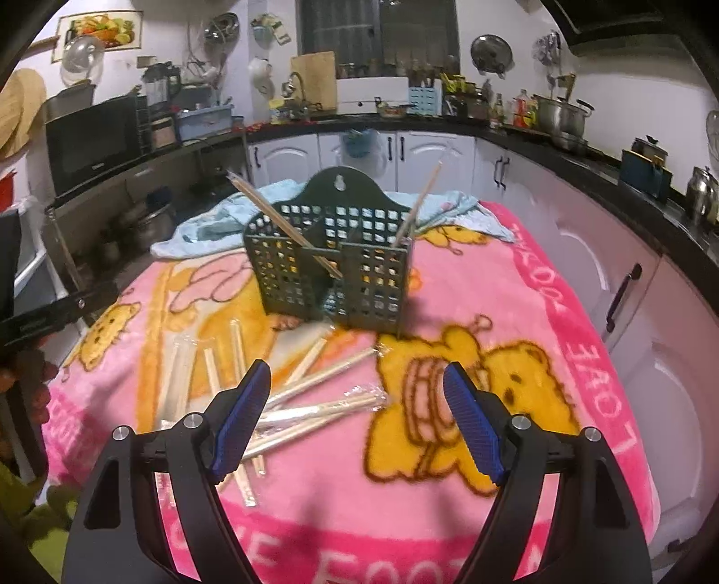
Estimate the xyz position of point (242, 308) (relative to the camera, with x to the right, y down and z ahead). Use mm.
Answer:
(-153, 19, 349)

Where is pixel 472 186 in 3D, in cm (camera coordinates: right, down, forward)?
(61.4, -57.5, 129.2)

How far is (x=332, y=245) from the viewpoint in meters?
0.334

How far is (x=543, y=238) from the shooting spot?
58.3cm

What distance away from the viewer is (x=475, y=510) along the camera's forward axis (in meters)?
0.145

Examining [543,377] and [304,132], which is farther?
[304,132]

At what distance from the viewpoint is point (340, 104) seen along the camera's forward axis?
1.608m

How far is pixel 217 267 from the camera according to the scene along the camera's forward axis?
0.444 meters

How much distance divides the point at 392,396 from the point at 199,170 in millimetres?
1818

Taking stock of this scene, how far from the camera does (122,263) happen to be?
31.83 inches

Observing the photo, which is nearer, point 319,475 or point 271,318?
point 319,475

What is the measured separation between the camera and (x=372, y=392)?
243 millimetres

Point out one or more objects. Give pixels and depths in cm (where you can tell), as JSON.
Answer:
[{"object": "microwave", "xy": [95, 139]}, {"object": "crumpled light blue cloth", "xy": [225, 216], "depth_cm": 55.7}, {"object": "dark green perforated utensil holder", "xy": [333, 265], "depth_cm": 27.3}, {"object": "pink cartoon blanket", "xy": [562, 315], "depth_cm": 29.4}]

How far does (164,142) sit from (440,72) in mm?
1711

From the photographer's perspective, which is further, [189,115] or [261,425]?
[189,115]

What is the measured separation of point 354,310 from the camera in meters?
0.296

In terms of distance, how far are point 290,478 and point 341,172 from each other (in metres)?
0.300

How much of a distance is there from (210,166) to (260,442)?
1.775m
